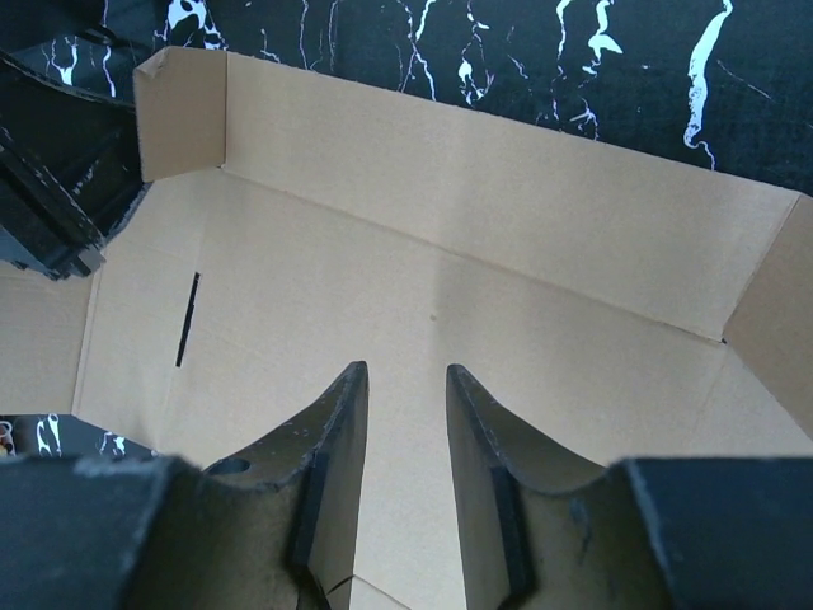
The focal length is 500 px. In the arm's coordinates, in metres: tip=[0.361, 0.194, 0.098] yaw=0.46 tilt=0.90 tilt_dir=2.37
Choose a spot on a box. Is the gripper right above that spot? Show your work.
Box: pixel (346, 221)
Spot straight below the gripper: (480, 344)
Error right in the picture ≈ -0.066 m
Error up in the picture ≈ 0.060 m
Picture right, in the arm's axes = (cos(yaw), sin(yaw)) = (cos(0.46), sin(0.46)) = (0.896, 0.444)
Picture up, in the arm's axes = (-sin(yaw), cos(yaw)) = (-0.444, 0.896)
Move = error right · picture right + error up · picture up = -0.066 · (0.896, 0.444) + 0.060 · (-0.444, 0.896) = (-0.086, 0.024) m
Goal = tip + move = (0.361, 0.194) + (-0.086, 0.024) = (0.275, 0.218) m
Length of the move = √((-0.086)² + 0.024²) = 0.089 m
Lined up (within 0.02 m)? 0.089 ≥ 0.02, so no
